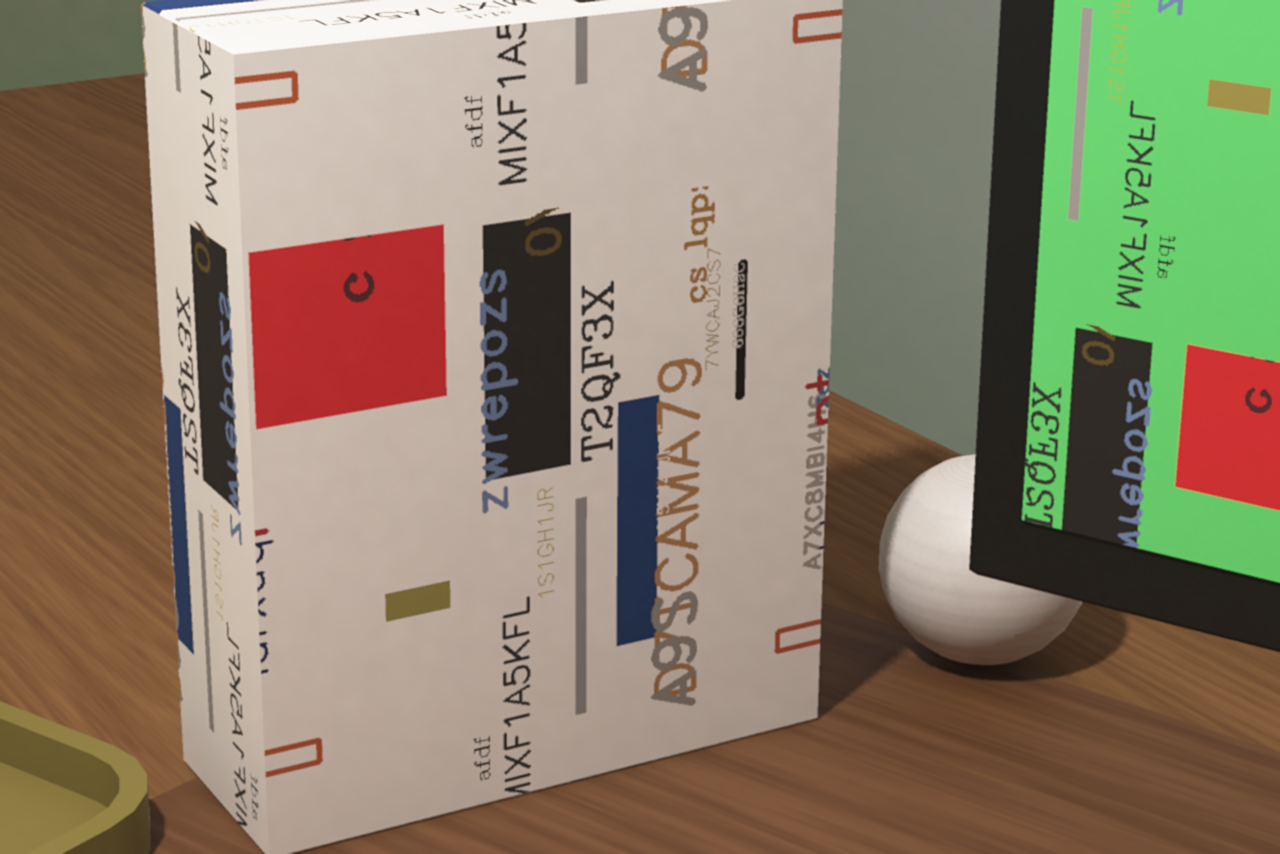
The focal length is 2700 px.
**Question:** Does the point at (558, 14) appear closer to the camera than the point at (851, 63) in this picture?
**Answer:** Yes

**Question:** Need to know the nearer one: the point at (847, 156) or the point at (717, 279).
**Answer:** The point at (717, 279)

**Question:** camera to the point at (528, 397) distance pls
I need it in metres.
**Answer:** 0.625 metres

